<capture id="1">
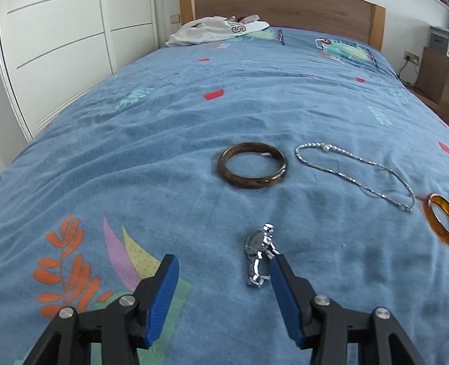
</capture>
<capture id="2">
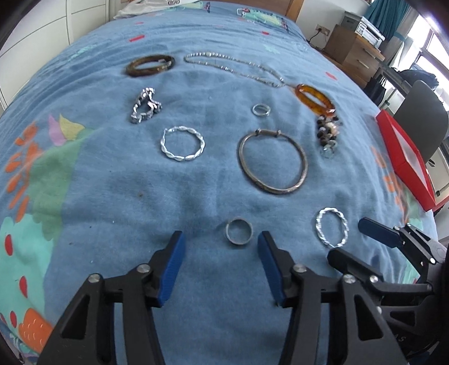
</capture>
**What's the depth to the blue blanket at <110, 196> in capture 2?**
Approximately 0.113 m.

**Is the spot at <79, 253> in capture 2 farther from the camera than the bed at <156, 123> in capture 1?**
No.

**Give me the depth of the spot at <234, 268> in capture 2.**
Approximately 0.107 m.

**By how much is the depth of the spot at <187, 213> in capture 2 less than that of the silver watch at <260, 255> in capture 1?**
0.040 m.

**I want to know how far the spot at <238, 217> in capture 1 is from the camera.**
Approximately 0.186 m.

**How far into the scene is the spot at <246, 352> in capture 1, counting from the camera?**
Approximately 0.110 m.

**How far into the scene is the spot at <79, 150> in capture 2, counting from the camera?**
Approximately 0.123 m.

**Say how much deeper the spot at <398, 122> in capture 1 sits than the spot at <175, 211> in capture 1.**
Approximately 0.160 m.

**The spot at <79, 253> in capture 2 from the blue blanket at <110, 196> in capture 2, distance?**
Approximately 0.052 m.

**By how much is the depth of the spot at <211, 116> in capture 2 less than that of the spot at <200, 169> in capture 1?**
0.060 m.

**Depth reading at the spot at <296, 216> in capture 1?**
Approximately 0.185 m.

